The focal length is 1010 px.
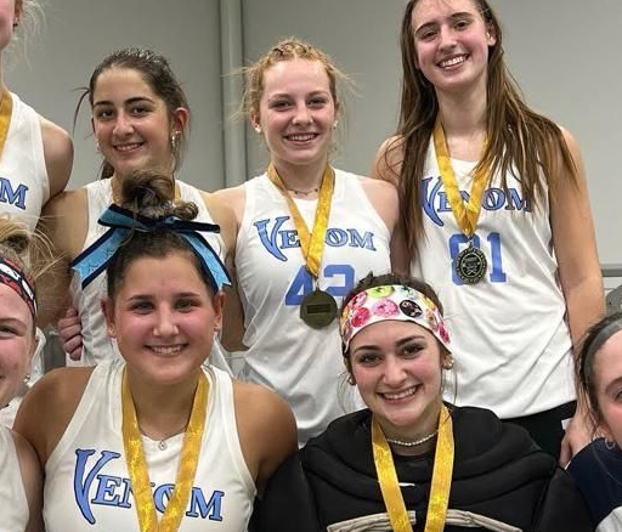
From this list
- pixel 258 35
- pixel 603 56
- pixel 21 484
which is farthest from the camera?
pixel 258 35

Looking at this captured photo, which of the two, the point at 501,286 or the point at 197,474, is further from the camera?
the point at 501,286

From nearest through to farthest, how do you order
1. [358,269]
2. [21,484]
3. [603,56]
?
[21,484]
[358,269]
[603,56]

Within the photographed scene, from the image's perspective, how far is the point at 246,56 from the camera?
12.0 metres

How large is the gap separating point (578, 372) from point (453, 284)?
0.51 meters

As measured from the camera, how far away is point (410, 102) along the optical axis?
2818 millimetres

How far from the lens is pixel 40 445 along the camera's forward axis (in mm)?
1984

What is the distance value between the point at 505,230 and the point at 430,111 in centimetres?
42

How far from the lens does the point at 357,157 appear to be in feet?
36.4

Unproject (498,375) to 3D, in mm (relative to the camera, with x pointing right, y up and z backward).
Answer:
(451, -270, -2500)

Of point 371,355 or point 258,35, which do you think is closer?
point 371,355

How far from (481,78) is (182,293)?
1.15 meters

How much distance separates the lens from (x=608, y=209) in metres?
9.04

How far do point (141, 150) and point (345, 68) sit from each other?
8.43 meters

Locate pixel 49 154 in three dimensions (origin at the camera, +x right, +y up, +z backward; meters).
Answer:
(-0.66, 0.28, -2.51)

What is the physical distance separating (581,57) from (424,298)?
7.59 meters

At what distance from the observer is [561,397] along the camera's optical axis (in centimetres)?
254

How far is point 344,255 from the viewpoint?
255 centimetres

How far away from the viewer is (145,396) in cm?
200

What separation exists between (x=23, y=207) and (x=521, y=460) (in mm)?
1260

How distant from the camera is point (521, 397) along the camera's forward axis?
2488mm

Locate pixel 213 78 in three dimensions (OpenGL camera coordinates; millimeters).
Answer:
(-1149, 2167, -11903)

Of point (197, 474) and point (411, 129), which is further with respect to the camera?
point (411, 129)
